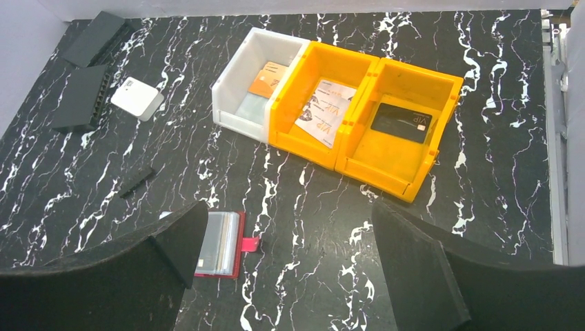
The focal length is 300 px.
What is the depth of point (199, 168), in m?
0.547
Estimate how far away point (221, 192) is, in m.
0.519
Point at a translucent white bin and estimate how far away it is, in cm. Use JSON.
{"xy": [240, 107], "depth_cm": 57.5}
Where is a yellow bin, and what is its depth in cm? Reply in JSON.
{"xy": [384, 160], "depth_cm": 46.9}
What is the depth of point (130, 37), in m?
0.739
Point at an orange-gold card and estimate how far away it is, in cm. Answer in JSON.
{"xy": [267, 81], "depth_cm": 57.7}
